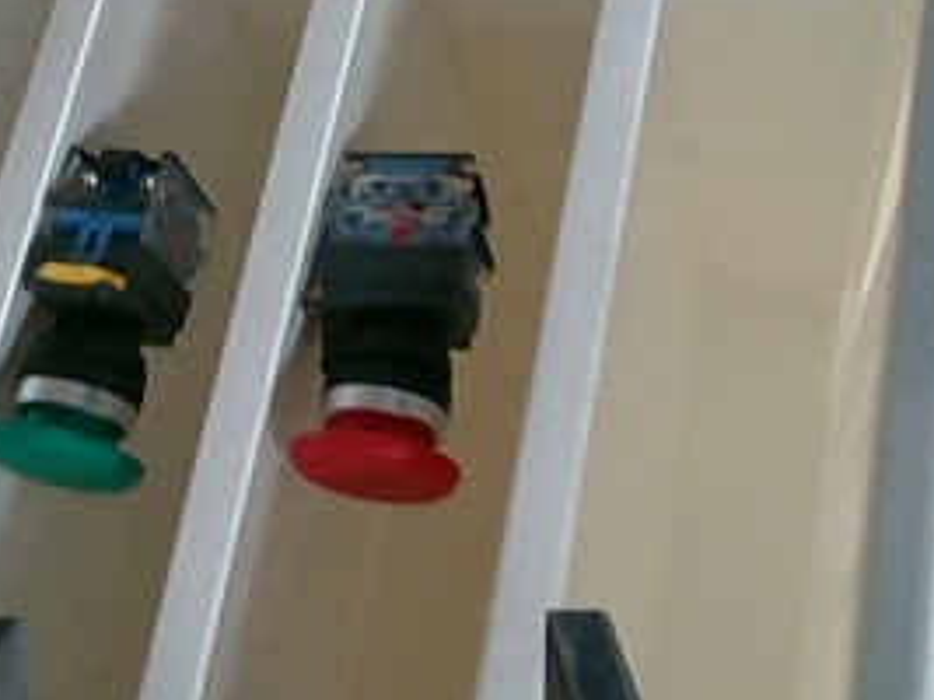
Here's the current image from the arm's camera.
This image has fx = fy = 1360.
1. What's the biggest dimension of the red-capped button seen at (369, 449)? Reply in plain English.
It measures roughly 3.4cm.
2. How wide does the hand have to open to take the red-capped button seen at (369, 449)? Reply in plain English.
Approximately 1.9cm.
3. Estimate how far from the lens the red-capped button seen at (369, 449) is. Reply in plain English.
The depth is 28.7cm.
